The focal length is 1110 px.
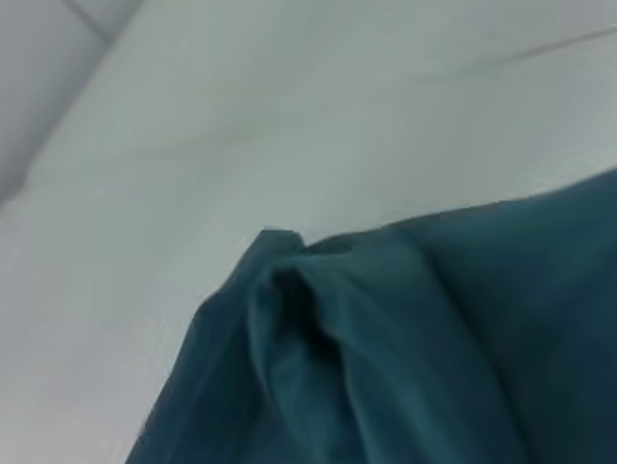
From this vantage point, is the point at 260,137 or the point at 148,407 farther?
the point at 260,137

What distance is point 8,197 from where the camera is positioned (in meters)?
1.035

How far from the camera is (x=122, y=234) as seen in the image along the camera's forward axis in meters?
0.736

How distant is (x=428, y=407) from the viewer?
39.2 centimetres

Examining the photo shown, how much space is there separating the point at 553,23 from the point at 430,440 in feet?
0.795

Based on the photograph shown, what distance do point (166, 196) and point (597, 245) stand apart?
1.246 ft

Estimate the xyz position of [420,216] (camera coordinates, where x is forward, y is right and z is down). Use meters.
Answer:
(0.501, 0.050, -0.007)

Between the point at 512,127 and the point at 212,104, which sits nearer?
the point at 512,127

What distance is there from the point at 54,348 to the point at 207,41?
292 mm

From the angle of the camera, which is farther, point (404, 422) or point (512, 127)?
point (512, 127)

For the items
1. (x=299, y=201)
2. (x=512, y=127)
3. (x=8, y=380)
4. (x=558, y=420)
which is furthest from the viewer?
(x=8, y=380)

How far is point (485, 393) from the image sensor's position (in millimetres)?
390

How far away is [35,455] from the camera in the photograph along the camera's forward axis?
0.625 metres

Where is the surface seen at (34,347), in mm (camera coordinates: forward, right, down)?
(723, -177, 74)

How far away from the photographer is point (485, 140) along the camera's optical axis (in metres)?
0.512

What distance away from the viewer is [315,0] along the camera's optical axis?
2.514ft

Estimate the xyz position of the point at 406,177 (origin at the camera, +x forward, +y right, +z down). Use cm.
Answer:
(53.7, 4.7, -2.6)

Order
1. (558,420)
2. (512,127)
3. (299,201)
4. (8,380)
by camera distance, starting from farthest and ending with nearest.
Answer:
(8,380)
(299,201)
(512,127)
(558,420)

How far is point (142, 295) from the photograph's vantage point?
0.654m

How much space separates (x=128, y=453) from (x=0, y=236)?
0.414m

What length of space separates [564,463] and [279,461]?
0.139 meters

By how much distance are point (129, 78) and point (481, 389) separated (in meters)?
0.627

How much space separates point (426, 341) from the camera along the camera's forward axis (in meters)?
0.410
